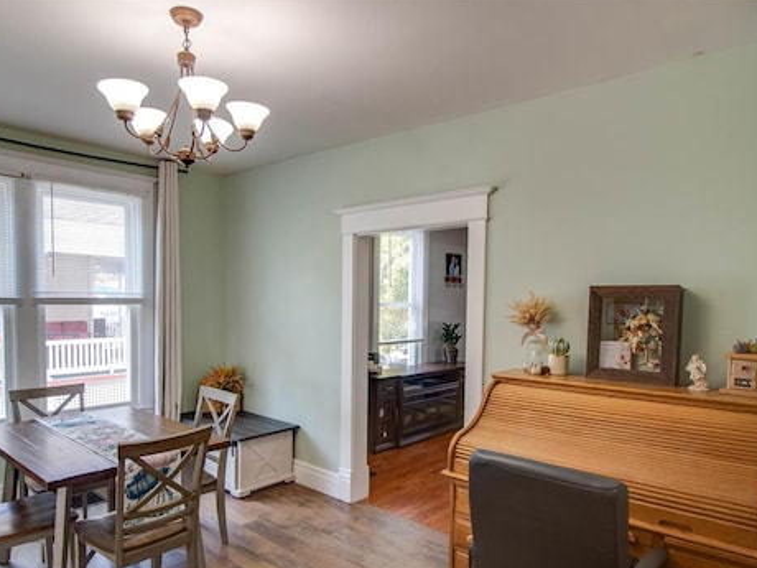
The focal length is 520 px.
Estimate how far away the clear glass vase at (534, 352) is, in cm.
274.6
